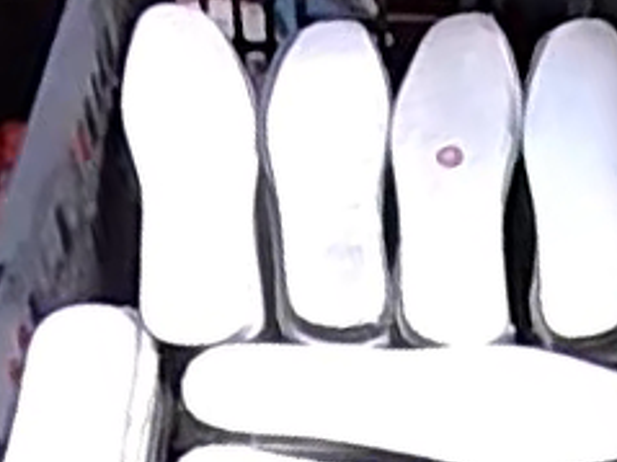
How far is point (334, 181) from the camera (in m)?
0.810
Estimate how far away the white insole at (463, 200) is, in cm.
81.4
